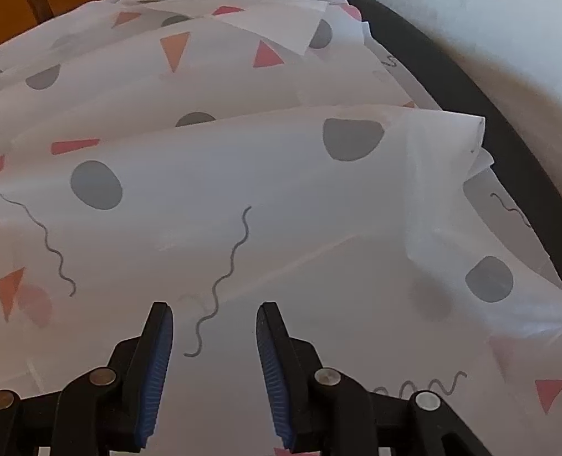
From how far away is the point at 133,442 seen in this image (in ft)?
0.194

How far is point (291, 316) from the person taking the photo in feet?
0.553

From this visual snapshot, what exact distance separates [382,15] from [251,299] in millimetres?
337

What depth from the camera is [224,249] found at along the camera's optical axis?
0.583ft

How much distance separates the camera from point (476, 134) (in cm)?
18.3

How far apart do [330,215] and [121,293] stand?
0.118 metres

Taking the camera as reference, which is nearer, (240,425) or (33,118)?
(240,425)

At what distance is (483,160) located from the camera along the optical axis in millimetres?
227

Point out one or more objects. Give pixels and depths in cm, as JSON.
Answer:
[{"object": "tablecloth", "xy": [277, 223], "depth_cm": 17.8}]

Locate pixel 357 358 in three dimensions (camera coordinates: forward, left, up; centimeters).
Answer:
(16.3, -4.1, -6.6)

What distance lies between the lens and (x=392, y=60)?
0.272 meters

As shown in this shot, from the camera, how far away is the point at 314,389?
76 millimetres

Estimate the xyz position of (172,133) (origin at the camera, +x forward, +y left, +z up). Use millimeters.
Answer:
(158, 52, 47)

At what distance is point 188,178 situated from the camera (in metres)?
0.164

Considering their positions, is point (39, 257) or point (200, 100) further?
point (200, 100)

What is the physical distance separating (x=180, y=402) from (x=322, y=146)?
0.140 m

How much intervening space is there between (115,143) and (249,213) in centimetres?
7.9

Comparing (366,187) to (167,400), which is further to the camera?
(366,187)
